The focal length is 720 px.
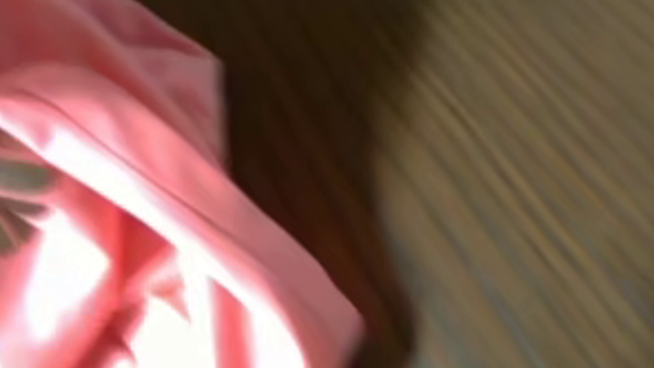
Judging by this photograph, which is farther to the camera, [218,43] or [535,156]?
[218,43]

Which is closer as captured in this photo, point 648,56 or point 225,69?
point 648,56

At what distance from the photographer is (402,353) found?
0.732 ft

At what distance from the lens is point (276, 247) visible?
196 millimetres

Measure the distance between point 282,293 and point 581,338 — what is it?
3.62 inches

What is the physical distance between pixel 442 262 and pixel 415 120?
0.169ft

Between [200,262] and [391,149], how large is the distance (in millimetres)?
91

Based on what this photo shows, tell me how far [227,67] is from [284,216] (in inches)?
2.61

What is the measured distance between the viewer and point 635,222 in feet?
0.718

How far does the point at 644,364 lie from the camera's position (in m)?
0.203

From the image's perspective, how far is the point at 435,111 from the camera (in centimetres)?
25.0

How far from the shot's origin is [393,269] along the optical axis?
0.234m

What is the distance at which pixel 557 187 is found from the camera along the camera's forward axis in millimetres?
229

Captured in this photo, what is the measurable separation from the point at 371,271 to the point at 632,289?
0.264 ft

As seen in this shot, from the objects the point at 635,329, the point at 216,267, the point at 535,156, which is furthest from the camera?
the point at 535,156

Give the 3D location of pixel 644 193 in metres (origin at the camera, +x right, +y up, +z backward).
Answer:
(0.098, -0.003, -0.221)

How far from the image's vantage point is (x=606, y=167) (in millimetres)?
227

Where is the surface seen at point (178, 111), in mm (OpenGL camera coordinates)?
(-45, 21, -220)

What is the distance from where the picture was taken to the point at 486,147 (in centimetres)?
24.0

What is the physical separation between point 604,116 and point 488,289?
0.222ft

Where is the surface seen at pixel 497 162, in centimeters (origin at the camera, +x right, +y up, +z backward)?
(5.6, 0.7, -23.7)

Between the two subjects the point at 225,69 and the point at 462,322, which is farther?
the point at 225,69

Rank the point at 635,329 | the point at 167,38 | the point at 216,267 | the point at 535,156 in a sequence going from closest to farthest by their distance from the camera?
the point at 216,267, the point at 635,329, the point at 535,156, the point at 167,38
